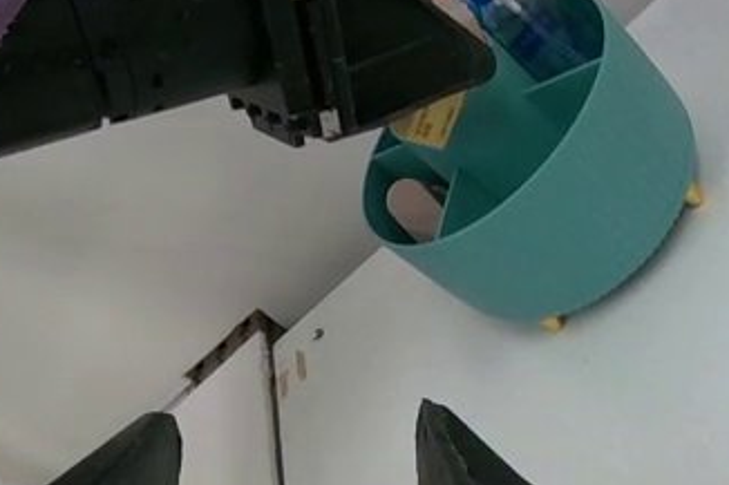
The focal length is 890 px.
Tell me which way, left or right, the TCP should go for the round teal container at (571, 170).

Right.

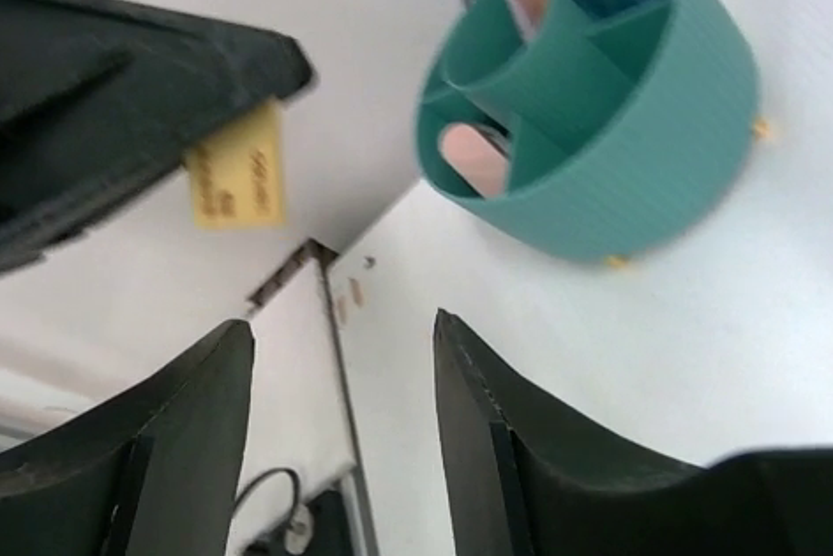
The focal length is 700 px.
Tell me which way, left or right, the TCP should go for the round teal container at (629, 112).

Right.

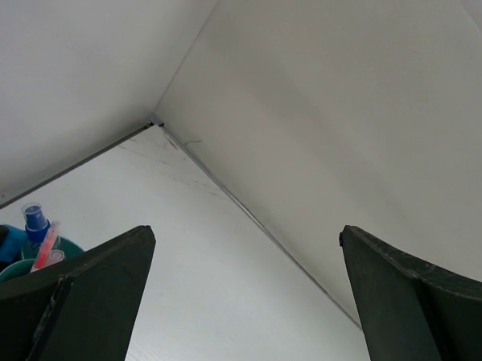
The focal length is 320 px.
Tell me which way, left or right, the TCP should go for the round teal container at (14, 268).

Left.

